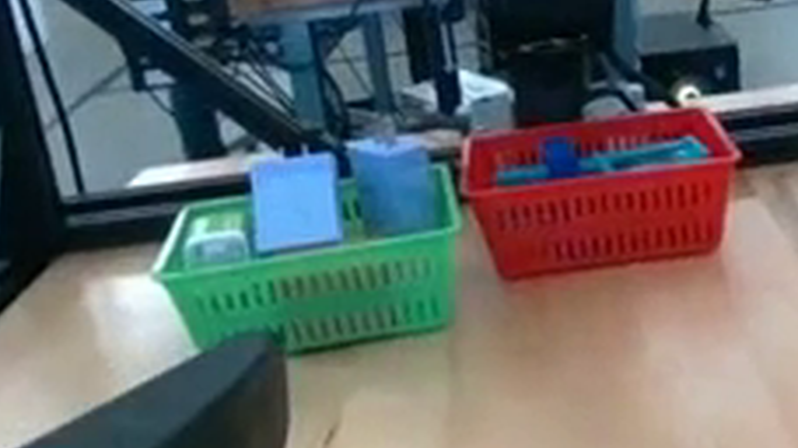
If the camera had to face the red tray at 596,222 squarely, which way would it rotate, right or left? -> Right
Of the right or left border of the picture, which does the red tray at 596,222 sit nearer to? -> Right
